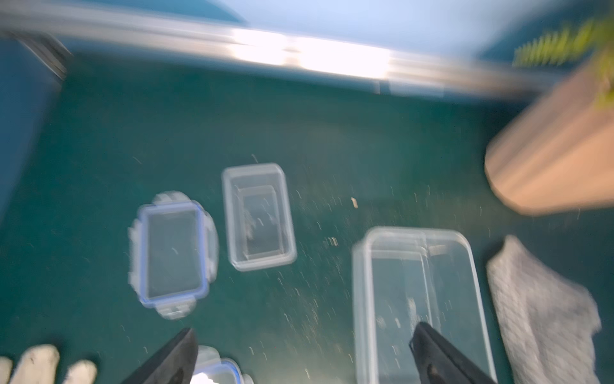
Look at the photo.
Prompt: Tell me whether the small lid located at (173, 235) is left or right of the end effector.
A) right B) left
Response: B

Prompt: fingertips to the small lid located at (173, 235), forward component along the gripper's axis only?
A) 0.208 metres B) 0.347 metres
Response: A

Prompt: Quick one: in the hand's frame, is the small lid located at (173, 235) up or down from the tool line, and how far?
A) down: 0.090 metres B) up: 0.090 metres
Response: A

